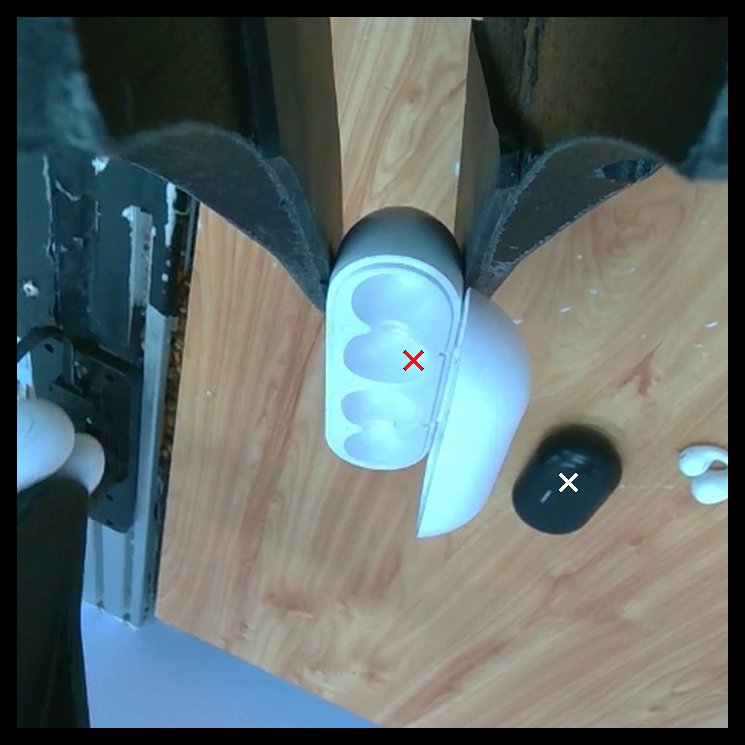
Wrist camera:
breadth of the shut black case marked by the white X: 3.8 centimeters.
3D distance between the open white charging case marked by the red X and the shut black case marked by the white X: 19.5 centimeters.
